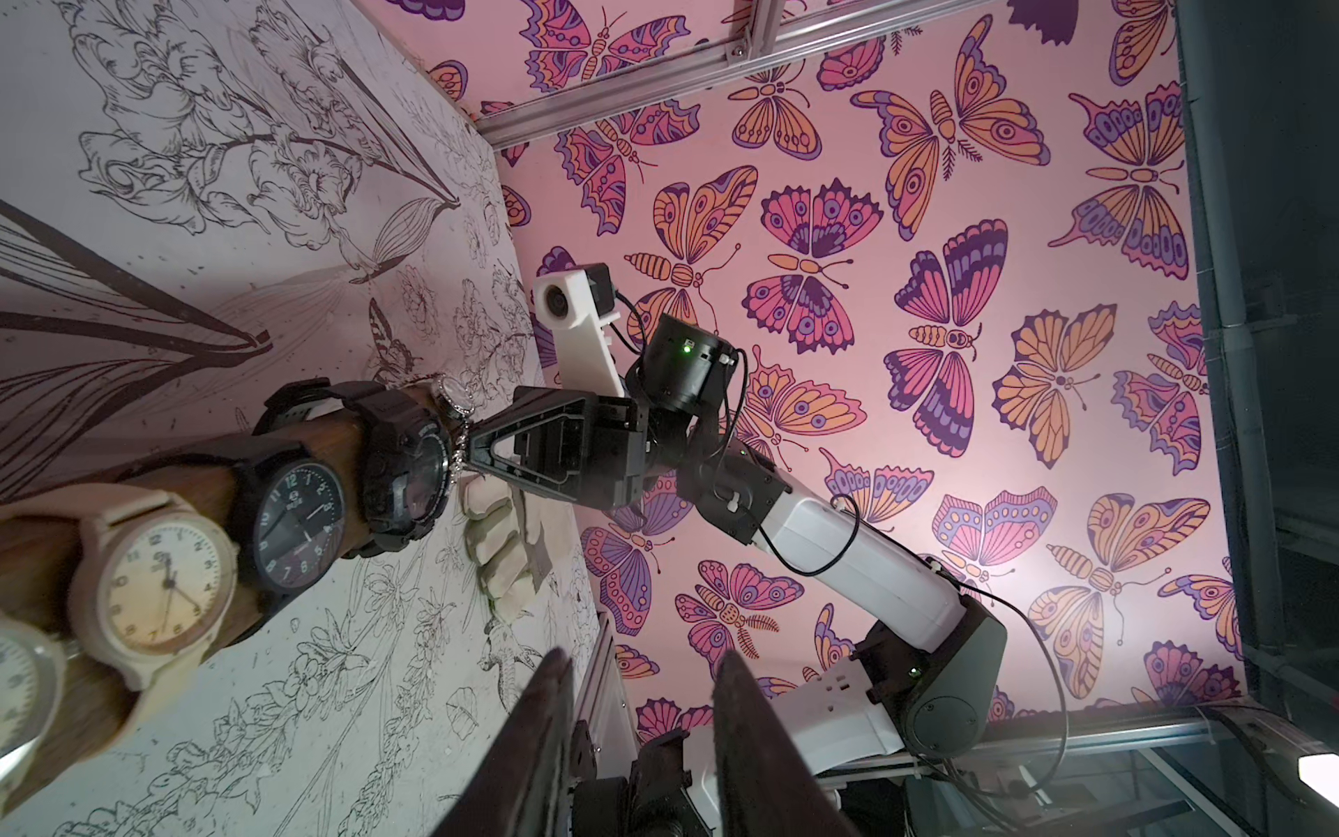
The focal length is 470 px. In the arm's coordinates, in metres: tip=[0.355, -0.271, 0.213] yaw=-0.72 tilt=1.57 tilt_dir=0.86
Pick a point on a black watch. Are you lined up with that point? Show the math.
Black watch: pixel (406, 446)
Going straight down, the gripper lands: left of the image
Gap right in the image ≈ -0.016 m (measured in the arm's xy plane; from this camera angle, the point appears right of the landing spot)
Gap up in the image ≈ 0.106 m
Image right, in the arm's axes = (cos(yaw), sin(yaw)) = (cos(-0.72), sin(-0.72)) = (0.752, -0.659)
Image up, in the arm's axes = (-sin(yaw), cos(yaw)) = (0.659, 0.752)
Move = gap right * image right + gap up * image up = -0.016 * (0.752, -0.659) + 0.106 * (0.659, 0.752) = (0.058, 0.090) m
Target = tip + move = (0.355, -0.271) + (0.058, 0.090) = (0.413, -0.181) m
Distance to move = sqrt(0.058^2 + 0.090^2) = 0.107 m
Lined up (within 0.02 m)? 0.107 >= 0.02, so no
